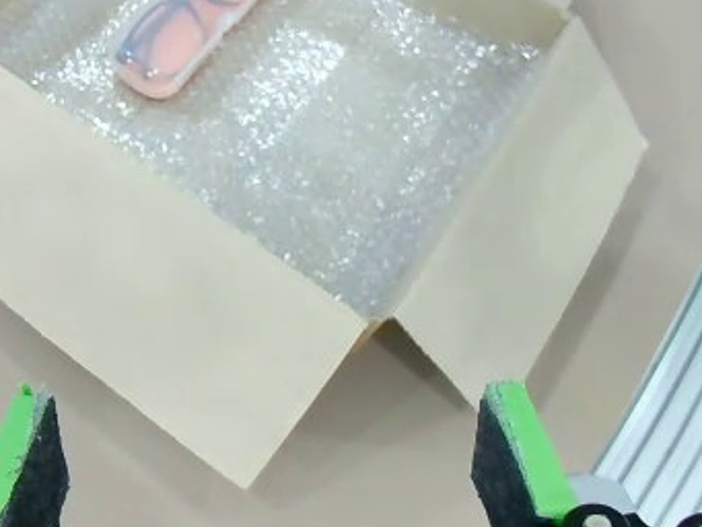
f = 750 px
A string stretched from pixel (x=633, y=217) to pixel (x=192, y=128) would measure 34.0 cm.
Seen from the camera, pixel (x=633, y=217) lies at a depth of 55.4 cm.
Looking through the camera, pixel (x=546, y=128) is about 45.3 cm away.
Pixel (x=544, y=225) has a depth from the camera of 46.1 cm.
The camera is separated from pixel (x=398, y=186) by 51.9 cm.
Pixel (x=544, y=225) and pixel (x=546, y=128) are 6.0 cm apart.
